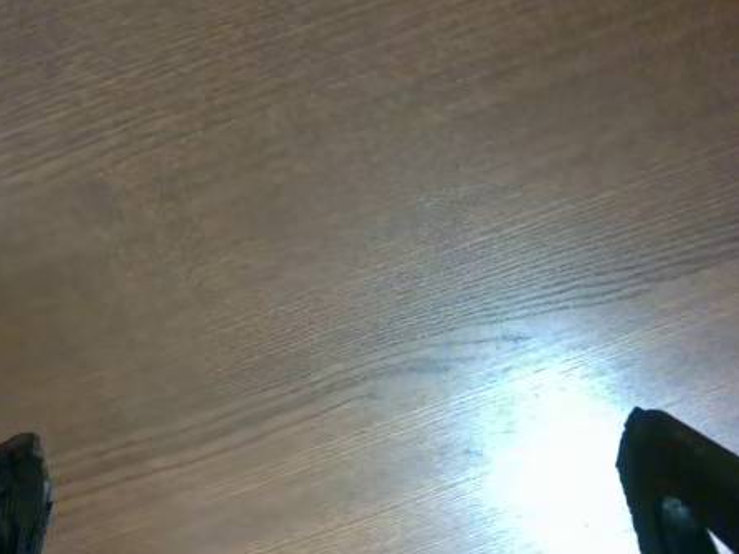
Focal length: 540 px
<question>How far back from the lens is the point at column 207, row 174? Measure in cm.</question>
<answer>I'd estimate 27 cm.</answer>
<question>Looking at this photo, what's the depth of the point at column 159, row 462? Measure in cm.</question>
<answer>Maybe 30 cm.</answer>
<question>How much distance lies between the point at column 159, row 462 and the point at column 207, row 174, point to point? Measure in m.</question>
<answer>Looks like 0.17 m.</answer>
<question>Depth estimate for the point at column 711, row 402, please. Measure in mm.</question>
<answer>Depth: 358 mm.</answer>
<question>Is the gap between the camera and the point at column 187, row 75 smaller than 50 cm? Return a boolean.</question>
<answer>True</answer>
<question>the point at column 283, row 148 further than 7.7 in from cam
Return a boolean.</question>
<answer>True</answer>
